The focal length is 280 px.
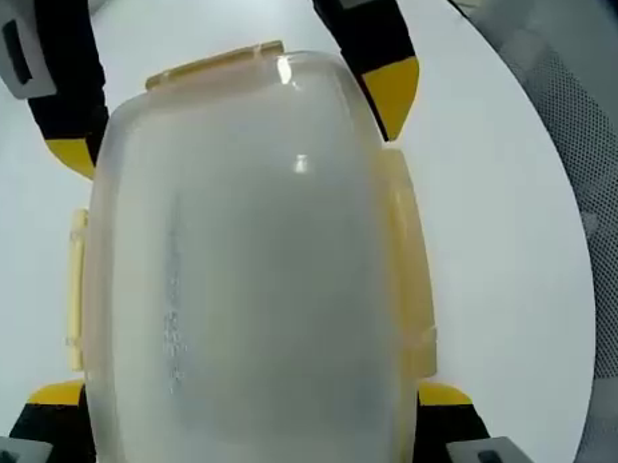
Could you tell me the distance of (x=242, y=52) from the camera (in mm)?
97

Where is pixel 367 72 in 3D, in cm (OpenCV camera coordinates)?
(2.0, -4.8, 7.6)

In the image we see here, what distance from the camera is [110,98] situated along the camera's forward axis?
208mm

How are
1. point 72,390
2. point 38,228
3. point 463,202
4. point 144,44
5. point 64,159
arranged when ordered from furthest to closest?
point 144,44 > point 38,228 > point 463,202 > point 64,159 > point 72,390

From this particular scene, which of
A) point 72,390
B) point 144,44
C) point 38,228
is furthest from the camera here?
point 144,44

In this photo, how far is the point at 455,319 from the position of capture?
0.13 meters

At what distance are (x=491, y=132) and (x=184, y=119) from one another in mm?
195

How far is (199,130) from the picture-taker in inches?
4.52

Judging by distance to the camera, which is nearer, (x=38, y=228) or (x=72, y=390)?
(x=72, y=390)

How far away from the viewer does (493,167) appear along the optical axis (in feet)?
0.51

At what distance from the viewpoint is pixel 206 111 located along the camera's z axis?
11.5 cm

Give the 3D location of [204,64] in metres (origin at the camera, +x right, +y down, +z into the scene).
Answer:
(-0.040, -0.071, 0.097)

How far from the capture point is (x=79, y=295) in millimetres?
73

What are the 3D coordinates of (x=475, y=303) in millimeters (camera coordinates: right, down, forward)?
(94, 37, 133)

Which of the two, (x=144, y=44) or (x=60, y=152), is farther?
(x=144, y=44)

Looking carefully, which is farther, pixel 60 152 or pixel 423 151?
pixel 423 151

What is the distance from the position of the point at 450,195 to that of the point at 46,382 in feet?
1.09

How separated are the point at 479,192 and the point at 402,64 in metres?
0.11

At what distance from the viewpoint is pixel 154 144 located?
0.11 meters

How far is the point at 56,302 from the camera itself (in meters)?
0.15
